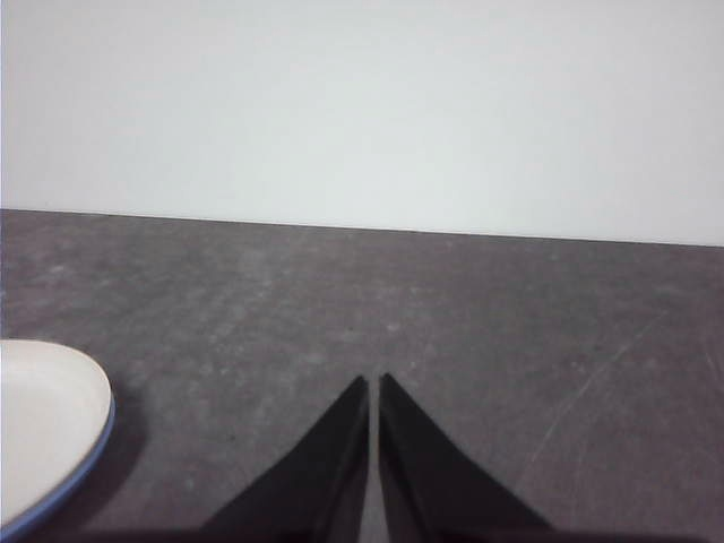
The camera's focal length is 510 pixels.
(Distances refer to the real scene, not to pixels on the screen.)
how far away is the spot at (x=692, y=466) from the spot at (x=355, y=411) about 13.2 in
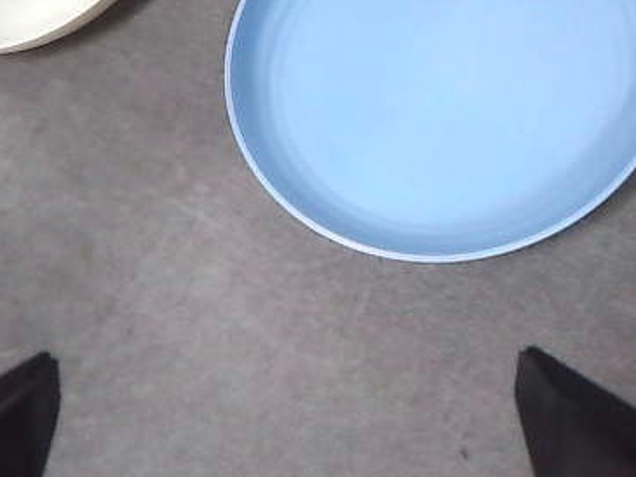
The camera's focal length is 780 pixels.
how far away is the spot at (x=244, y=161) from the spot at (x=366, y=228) about 3.0 in
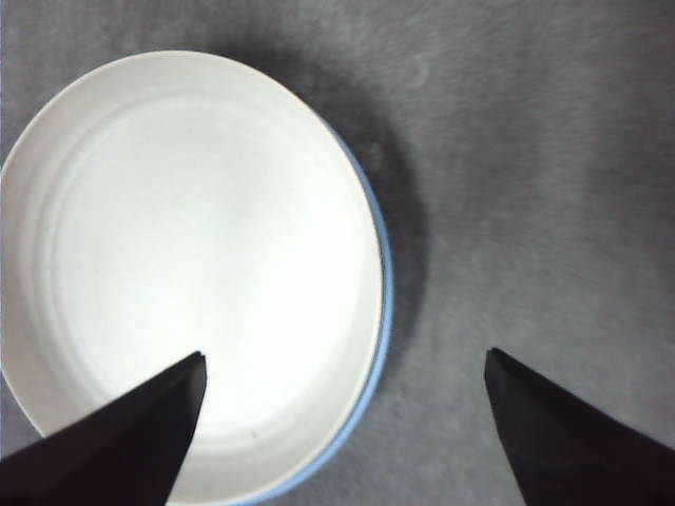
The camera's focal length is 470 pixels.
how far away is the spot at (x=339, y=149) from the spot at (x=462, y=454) about 5.5 in
